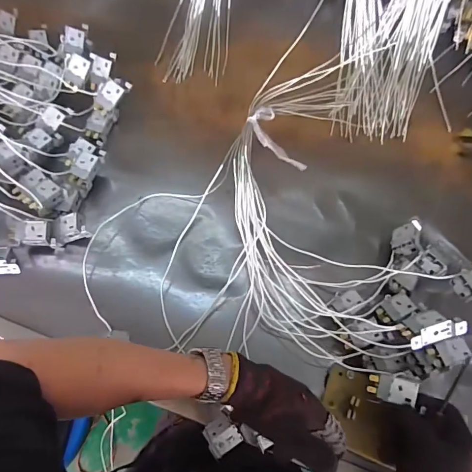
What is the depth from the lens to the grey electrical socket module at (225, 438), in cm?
46.8
